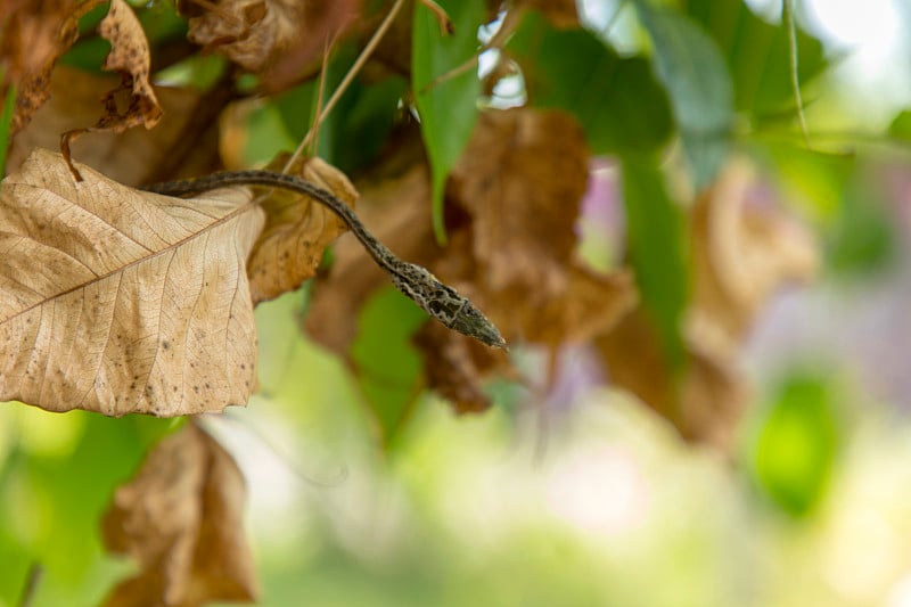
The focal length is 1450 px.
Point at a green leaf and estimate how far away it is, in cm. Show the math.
Pixel: (657, 249)
Endpoints: (639, 156), (678, 366)
Size in the image = sqrt((678 - 639)^2 + (366 - 156)^2) = 214 px
Actual size ≈ 5.0 cm
Distance from the camera = focal length * actual size / size in the image = 1450 * 5.0 / 214 = 33.9 cm
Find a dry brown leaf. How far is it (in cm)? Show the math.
Pixel: (715, 309)
Endpoints: (665, 416), (763, 190)
Size in the image = sqrt((763 - 665)^2 + (416 - 190)^2) = 246 px
Actual size ≈ 6.0 cm
Distance from the camera = focal length * actual size / size in the image = 1450 * 6.0 / 246 = 35.4 cm
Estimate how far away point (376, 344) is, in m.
0.321
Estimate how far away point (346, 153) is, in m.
0.285
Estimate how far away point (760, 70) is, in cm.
33.0
